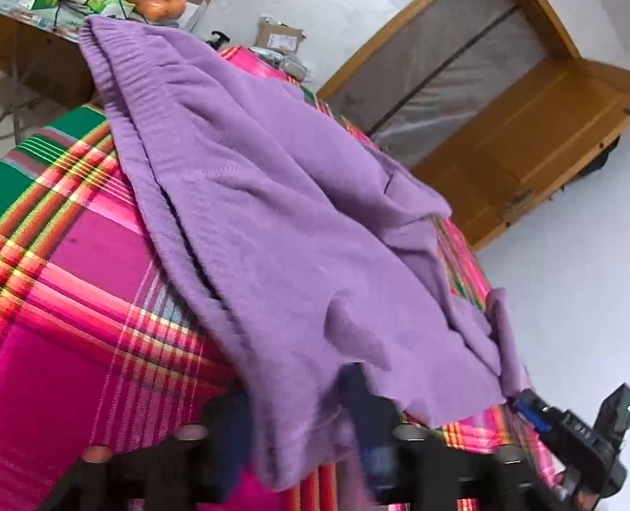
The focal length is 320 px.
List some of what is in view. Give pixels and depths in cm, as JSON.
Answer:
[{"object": "garment", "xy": [255, 220], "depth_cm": 16.2}]

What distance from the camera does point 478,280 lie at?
621 mm

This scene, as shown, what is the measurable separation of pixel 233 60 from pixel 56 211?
0.42 meters

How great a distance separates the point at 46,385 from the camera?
2.68 inches

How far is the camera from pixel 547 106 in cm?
124.5

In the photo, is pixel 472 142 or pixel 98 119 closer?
pixel 98 119

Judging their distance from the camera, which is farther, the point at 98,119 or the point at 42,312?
the point at 98,119

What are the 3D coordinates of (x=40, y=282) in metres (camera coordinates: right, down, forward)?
(-0.098, 0.007, 0.085)

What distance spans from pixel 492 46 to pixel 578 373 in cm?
189.0

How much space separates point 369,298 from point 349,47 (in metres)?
1.64

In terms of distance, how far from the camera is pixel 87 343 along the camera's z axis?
0.286ft

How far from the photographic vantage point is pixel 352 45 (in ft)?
4.59

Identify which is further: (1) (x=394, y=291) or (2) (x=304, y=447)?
(1) (x=394, y=291)

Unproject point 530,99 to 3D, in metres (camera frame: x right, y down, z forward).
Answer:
(1.226, -0.926, 1.399)

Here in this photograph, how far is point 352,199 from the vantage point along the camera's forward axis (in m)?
0.23

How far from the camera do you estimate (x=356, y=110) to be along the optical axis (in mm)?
1876

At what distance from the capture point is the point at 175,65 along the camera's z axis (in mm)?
157

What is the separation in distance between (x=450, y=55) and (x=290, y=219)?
6.771 ft
